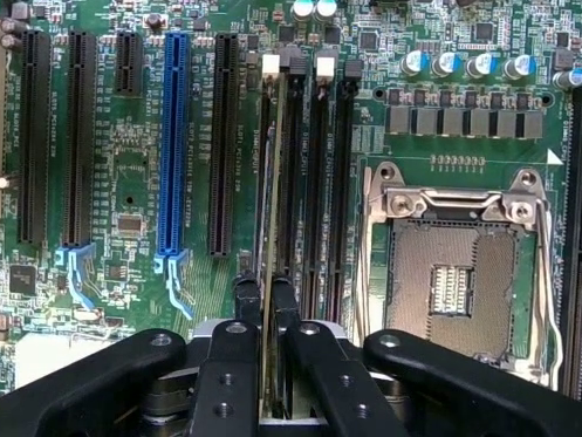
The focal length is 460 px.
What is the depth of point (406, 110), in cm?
18.4
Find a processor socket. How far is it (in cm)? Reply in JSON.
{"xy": [454, 275], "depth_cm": 18.7}
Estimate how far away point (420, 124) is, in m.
0.182
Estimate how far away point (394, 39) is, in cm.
18.8
